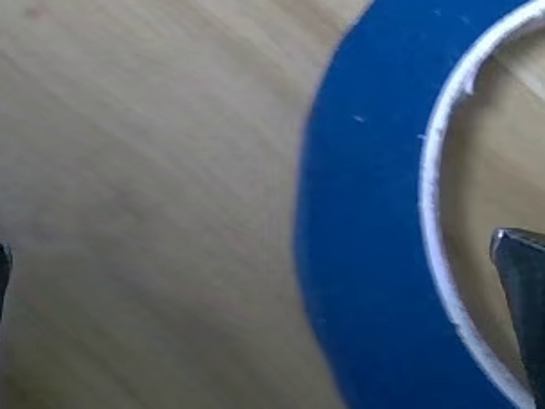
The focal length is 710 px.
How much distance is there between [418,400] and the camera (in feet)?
0.357

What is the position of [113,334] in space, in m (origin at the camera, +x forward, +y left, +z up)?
(0.111, 0.025, -0.021)

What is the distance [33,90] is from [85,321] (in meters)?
0.042

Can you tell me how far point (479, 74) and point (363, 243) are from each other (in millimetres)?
41

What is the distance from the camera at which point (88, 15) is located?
125mm

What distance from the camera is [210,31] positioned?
12.7 centimetres

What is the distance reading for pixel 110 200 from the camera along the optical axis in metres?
0.117

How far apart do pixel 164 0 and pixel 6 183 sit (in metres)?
0.044

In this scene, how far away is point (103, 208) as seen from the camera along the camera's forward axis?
4.58 inches

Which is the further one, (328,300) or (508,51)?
(508,51)

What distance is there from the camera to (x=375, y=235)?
4.51 inches

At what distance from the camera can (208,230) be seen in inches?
4.62

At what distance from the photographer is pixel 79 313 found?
111 mm

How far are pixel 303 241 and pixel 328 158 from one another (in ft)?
0.047

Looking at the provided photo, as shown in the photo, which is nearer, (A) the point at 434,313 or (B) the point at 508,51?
(A) the point at 434,313

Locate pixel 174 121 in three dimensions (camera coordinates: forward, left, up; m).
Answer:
(0.122, 0.017, 0.014)

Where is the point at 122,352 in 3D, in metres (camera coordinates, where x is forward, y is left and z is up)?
(0.110, 0.024, -0.023)

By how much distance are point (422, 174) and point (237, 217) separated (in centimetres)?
3.1

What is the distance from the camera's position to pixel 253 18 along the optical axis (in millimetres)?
129

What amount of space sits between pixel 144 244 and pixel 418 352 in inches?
1.81

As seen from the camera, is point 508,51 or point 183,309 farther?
point 508,51
